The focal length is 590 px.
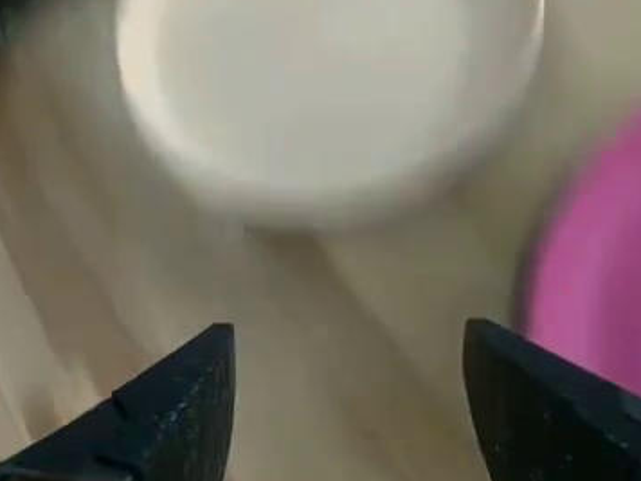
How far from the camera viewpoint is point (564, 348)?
189mm

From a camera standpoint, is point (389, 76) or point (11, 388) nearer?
point (389, 76)

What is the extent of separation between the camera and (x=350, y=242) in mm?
255

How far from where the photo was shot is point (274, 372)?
29.0 centimetres

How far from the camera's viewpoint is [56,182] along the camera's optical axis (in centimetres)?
34.0

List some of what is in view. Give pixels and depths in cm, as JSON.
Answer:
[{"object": "cream plate", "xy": [328, 54], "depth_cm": 27.4}]

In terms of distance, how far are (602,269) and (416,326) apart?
2.92 inches

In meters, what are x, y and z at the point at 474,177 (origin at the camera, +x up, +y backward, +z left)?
(0.027, -0.253, -0.066)

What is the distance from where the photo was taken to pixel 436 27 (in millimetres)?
270

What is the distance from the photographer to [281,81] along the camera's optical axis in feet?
0.887

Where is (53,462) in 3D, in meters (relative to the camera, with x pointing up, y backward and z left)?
(-0.022, -0.057, 0.027)

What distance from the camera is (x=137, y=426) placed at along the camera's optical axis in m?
0.065

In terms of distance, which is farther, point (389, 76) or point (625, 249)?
point (389, 76)

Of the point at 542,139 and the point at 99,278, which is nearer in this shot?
the point at 542,139

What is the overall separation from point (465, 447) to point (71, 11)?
348 mm

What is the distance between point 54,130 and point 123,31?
114mm

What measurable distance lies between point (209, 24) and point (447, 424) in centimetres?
21.6

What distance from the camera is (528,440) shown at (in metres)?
0.082
